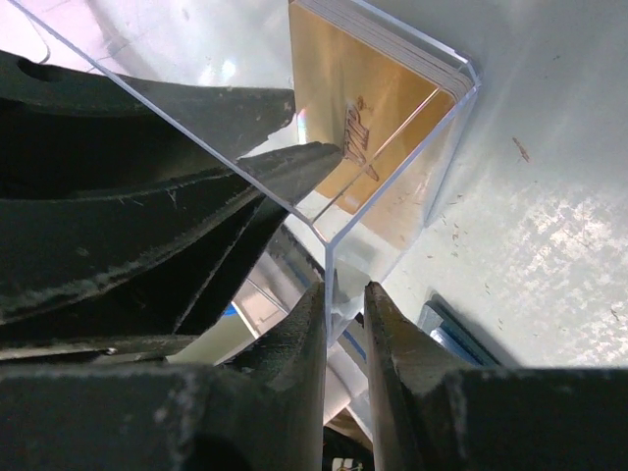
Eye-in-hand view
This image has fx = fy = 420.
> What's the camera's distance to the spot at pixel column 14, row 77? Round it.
4 inches
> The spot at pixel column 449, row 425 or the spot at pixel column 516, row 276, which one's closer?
the spot at pixel column 449, row 425
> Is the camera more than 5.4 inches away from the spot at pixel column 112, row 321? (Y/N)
N
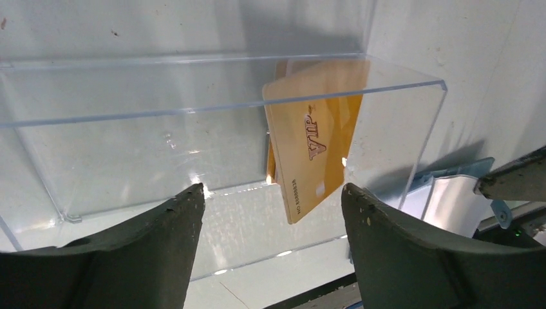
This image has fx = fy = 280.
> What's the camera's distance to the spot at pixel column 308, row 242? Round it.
10 inches
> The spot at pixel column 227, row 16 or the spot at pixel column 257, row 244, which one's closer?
the spot at pixel column 227, row 16
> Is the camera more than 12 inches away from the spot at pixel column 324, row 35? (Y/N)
N
